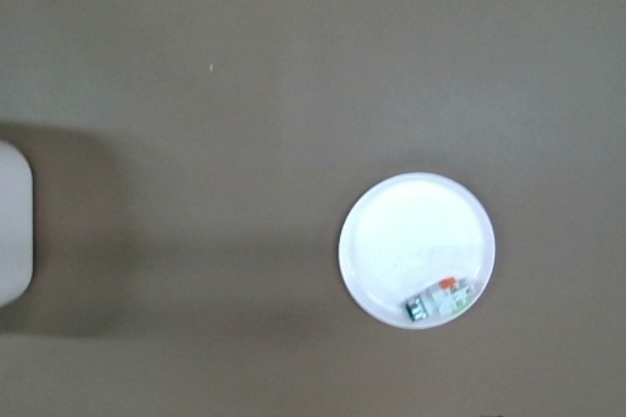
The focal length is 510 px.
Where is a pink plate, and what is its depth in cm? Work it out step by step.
Location: (394, 235)
Edges: (339, 251), (495, 251)
Size in the image = 495 - 339 = 156 px
Actual size ≈ 18.7 cm
Distance = focal length × actual size / size in the image = 510 × 18.7 / 156 = 61.1 cm
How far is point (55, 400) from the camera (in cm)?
64.7
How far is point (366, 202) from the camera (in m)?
0.603
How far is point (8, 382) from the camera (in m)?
0.644
